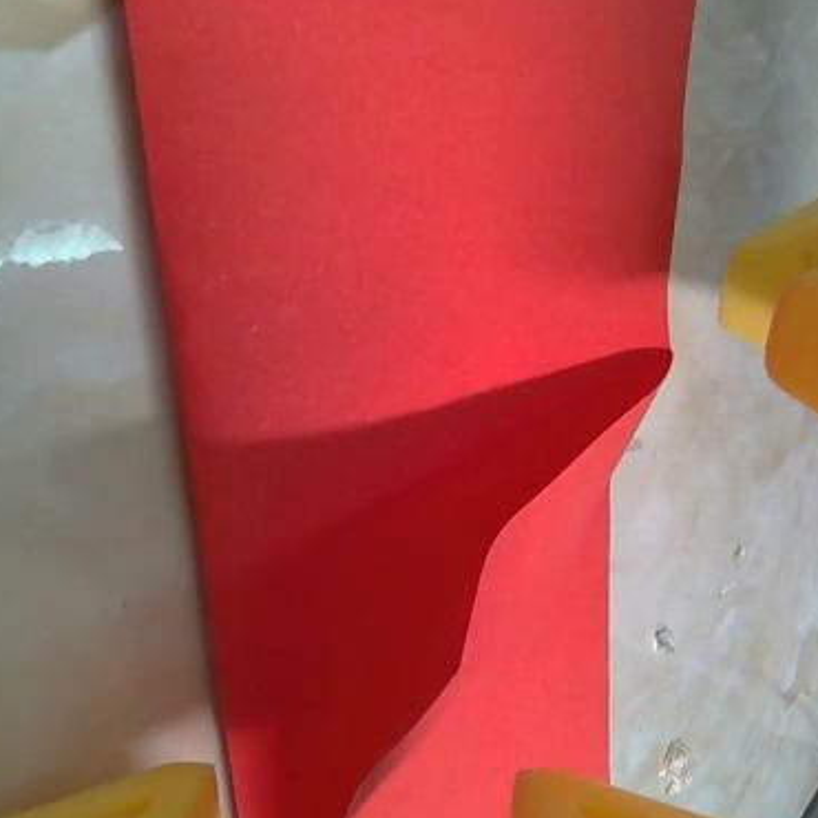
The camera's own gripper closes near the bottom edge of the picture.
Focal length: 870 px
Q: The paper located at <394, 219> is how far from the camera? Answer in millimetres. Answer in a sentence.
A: The distance between the lens and the paper located at <394, 219> is 110 mm.
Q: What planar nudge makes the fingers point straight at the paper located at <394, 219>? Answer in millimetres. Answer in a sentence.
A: Getting the TCP in line with the paper located at <394, 219> takes 3 mm right and 54 mm up.
